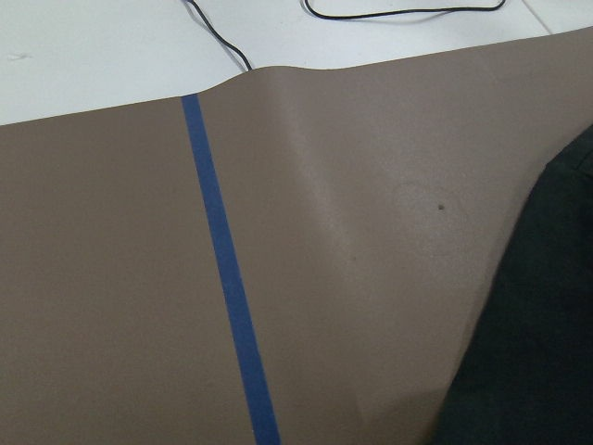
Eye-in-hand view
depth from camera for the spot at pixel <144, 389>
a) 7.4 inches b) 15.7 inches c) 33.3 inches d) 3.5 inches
a
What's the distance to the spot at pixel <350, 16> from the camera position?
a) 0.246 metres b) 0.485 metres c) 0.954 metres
b
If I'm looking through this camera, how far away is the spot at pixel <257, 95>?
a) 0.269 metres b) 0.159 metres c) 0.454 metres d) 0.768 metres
a
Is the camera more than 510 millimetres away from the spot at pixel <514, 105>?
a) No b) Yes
a
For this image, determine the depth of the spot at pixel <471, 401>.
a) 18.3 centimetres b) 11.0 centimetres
a
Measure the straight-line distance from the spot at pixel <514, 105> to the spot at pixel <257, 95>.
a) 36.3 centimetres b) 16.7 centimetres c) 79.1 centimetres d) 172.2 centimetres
b
